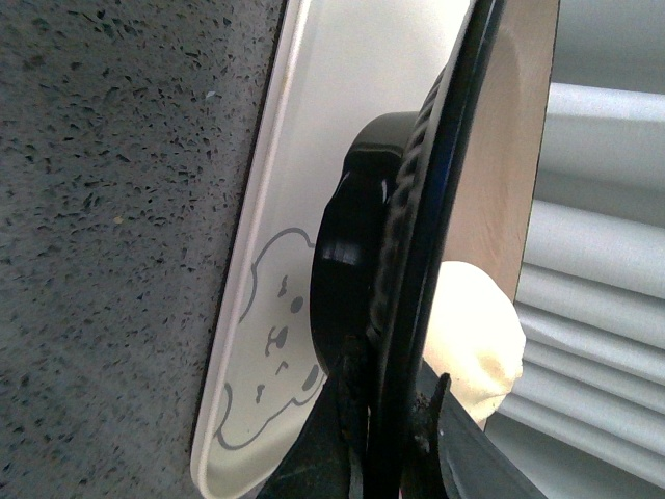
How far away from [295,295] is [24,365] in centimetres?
11.9

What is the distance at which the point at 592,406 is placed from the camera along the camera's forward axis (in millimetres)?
358

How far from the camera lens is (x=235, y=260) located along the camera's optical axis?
6.07 inches

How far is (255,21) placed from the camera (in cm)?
14.4

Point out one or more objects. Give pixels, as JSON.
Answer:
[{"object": "plate", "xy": [348, 230]}]

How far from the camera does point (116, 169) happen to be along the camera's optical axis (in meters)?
0.115

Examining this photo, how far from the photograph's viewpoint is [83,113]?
0.341 ft

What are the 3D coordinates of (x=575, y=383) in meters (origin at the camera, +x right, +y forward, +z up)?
(0.219, 0.370, -0.116)

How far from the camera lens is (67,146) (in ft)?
0.336

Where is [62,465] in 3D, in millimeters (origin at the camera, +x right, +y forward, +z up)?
(-82, 125, -64)

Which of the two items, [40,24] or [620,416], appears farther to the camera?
[620,416]

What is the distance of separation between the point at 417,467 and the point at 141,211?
0.344 feet

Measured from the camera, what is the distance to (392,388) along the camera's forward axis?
0.068 m

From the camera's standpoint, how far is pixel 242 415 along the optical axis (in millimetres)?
197

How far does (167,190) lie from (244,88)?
47 mm

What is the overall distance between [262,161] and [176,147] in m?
0.032

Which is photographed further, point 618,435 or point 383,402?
point 618,435

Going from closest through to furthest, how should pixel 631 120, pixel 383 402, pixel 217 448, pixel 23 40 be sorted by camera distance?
pixel 383 402
pixel 23 40
pixel 217 448
pixel 631 120
